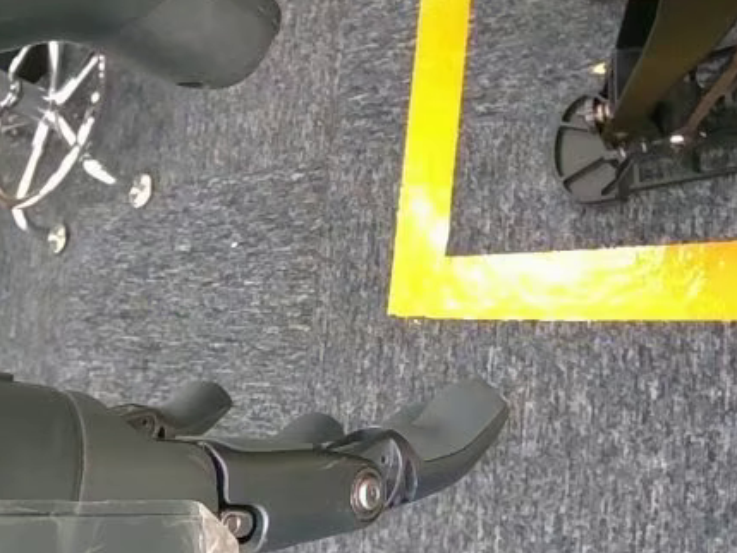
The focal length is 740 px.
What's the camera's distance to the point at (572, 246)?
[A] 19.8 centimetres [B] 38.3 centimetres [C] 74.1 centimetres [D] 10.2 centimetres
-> [C]
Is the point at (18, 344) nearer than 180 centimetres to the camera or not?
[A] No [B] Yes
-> [B]
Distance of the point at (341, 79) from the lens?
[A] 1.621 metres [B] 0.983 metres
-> [B]
